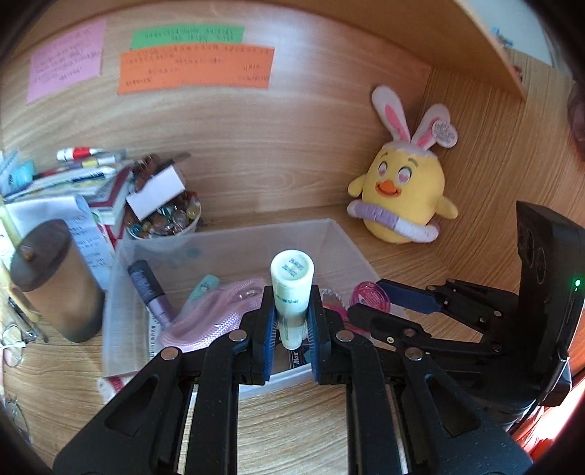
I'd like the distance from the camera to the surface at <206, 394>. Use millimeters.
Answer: 49 mm
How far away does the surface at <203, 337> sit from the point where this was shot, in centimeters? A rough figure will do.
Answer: 14 cm
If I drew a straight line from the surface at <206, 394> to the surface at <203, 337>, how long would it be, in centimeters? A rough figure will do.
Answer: 10 cm
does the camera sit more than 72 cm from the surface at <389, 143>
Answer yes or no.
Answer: No
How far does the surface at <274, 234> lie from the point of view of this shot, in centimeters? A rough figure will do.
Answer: 26 cm
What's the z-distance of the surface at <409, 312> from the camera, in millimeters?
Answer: 275 mm
